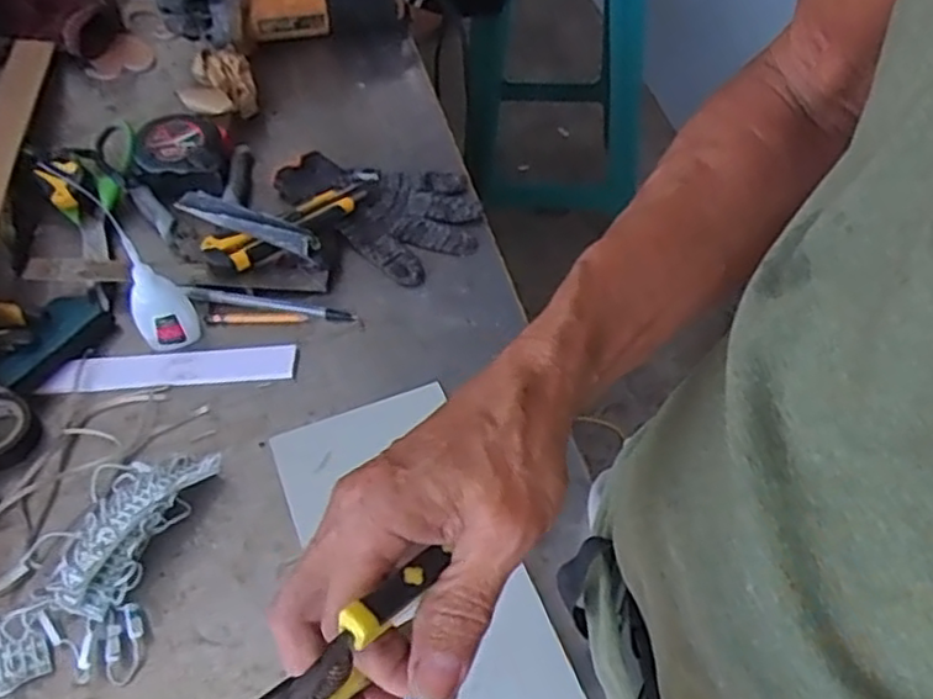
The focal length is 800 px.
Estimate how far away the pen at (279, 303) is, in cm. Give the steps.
Opposite edges: (185, 292), (356, 316)
True size parallel to the image plane ≈ 14.8 cm
Size in the image = √((356 − 185)² + (316 − 292)²) = 173 px
Distance = focal length × true size ÷ size in the image = 800 × 14.8 ÷ 173 = 68.4 cm
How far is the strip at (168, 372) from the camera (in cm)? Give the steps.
Opposite edges: (49, 378), (295, 362)
True size parallel to the image plane ≈ 19.9 cm
Size in the image = √((295 − 49)² + (378 − 362)²) = 247 px
Distance = focal length × true size ÷ size in the image = 800 × 19.9 ÷ 247 = 64.5 cm
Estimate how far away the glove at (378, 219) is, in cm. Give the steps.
Opposite edges: (273, 187), (482, 219)
True size parallel to the image plane ≈ 19.9 cm
Size in the image = √((482 − 273)² + (219 − 187)²) = 211 px
Distance = focal length × true size ÷ size in the image = 800 × 19.9 ÷ 211 = 75.5 cm
